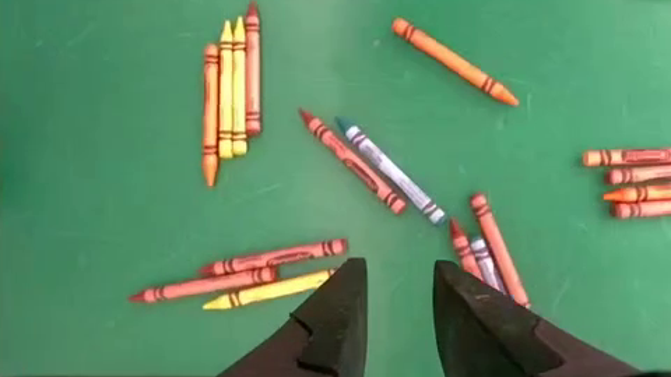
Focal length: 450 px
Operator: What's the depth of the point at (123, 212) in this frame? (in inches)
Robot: 11.7 inches.
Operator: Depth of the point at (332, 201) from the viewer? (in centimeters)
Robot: 28.0 centimeters.
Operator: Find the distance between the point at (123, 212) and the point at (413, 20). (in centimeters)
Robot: 22.3 centimeters.
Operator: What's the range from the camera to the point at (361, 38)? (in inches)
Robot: 11.8 inches.
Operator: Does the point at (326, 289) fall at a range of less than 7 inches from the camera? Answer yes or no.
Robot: Yes.
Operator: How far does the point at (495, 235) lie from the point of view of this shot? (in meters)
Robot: 0.257 meters.
